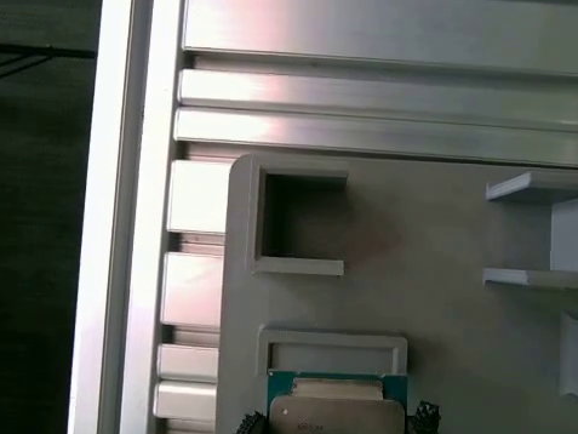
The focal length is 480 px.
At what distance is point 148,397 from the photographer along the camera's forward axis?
0.205m

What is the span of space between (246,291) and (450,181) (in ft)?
0.315

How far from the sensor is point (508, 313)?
19.3 cm

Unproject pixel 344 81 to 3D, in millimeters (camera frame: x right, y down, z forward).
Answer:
(24, -59, 210)

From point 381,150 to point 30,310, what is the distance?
1.077 metres

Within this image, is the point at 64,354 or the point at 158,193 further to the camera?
the point at 64,354

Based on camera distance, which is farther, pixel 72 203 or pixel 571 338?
pixel 72 203

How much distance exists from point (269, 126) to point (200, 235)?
56 mm

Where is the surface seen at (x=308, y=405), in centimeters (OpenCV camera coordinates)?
(0.6, 6.0, 14.9)

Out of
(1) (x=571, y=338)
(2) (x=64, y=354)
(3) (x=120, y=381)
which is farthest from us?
(2) (x=64, y=354)

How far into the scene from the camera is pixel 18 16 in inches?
44.68

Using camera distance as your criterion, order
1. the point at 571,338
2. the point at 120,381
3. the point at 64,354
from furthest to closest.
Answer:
1. the point at 64,354
2. the point at 120,381
3. the point at 571,338

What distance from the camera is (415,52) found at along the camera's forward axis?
209 millimetres

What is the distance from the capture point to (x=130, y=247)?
21.3 centimetres

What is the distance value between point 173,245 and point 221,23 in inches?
3.91

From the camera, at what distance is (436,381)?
19.2 centimetres

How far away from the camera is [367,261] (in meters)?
0.198

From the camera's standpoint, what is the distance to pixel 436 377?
192 mm

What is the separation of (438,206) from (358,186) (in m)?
0.034

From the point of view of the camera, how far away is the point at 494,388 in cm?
19.1

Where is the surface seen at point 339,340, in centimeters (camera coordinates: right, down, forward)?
(2.0, 4.8, 18.3)

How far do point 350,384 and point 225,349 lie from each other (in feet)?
0.199

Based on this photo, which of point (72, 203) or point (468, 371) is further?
point (72, 203)
